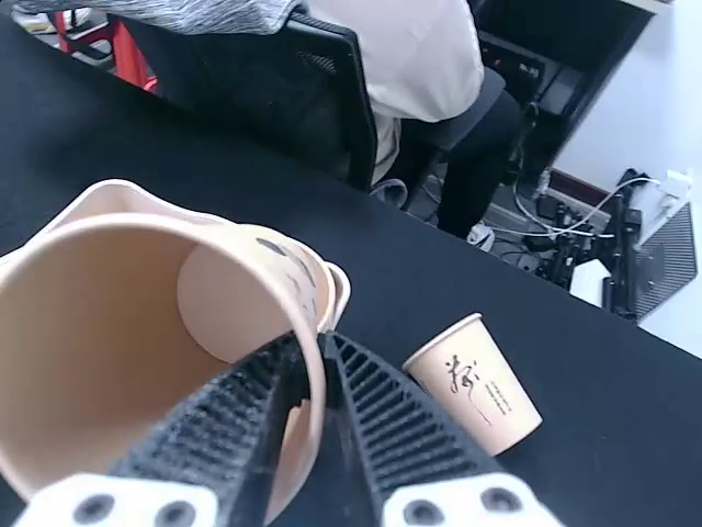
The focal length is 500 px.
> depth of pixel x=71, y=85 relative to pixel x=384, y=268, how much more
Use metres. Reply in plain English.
Compared with pixel x=384, y=268, pixel x=71, y=85 is farther from the lens by 0.086 meters.
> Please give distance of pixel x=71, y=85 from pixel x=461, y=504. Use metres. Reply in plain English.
The straight-line distance between pixel x=71, y=85 and pixel x=461, y=504 is 0.604 meters.
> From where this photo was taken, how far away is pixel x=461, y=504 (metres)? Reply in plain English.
The distance between the camera and pixel x=461, y=504 comes out to 0.077 meters.
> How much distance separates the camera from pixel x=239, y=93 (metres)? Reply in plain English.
Pixel x=239, y=93 lies at roughly 0.522 meters from the camera.
